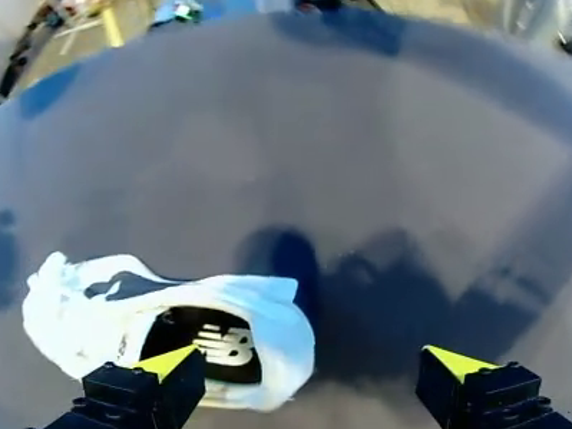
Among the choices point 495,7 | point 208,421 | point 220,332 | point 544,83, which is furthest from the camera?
point 495,7

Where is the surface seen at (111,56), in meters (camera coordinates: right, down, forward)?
(-0.235, -0.211, 0.314)

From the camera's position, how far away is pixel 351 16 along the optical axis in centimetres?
29.8

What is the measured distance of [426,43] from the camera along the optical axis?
0.940ft

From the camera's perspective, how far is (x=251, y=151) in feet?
0.895

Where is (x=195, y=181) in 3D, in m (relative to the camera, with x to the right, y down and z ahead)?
(-0.084, -0.031, 0.271)

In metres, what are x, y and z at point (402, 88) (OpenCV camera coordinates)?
(0.116, -0.132, 0.276)

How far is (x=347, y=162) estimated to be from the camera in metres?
0.265

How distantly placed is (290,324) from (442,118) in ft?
0.816

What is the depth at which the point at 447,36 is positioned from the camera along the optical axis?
11.33 inches

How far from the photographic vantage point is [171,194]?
0.889 feet

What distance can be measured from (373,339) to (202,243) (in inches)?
6.70

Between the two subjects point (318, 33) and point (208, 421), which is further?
point (318, 33)

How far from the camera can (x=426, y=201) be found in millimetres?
254

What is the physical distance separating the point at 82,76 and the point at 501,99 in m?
0.529

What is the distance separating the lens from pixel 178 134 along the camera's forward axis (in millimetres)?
282

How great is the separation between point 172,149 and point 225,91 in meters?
0.079

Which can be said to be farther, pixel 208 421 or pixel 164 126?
pixel 164 126

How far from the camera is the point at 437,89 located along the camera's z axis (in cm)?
27.4

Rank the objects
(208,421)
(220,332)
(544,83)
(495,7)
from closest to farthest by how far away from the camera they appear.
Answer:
(220,332) < (208,421) < (544,83) < (495,7)

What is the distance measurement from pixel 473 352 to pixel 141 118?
411 millimetres

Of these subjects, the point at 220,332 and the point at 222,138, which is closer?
the point at 220,332

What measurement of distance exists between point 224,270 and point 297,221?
0.076m
